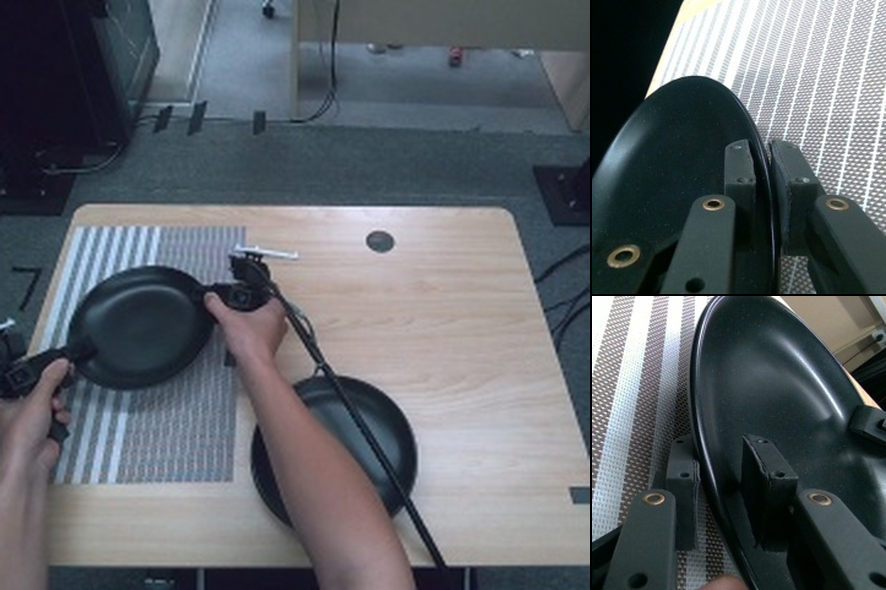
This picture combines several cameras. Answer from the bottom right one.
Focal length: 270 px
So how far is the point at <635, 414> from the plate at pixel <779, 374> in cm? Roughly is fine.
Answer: Somewhere around 12 centimeters.
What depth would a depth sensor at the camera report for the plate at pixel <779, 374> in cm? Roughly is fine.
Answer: About 21 centimeters.
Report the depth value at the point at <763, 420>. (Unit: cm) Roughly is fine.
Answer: Approximately 18 centimeters.
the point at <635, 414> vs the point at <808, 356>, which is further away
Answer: My answer is the point at <808, 356>.
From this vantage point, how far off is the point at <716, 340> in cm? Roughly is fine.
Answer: Roughly 15 centimeters from the viewpoint.
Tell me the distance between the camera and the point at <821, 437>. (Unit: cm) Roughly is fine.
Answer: It's roughly 22 centimeters from the lens.
